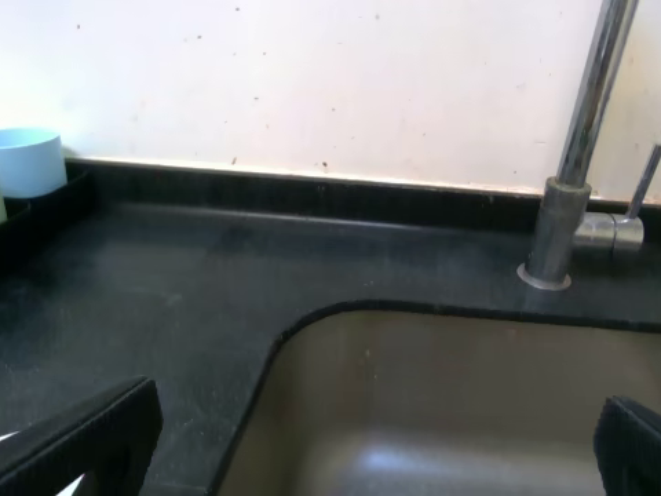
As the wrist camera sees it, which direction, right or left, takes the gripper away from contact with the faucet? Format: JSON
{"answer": "left"}

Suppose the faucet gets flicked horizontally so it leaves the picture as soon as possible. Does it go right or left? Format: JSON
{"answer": "right"}

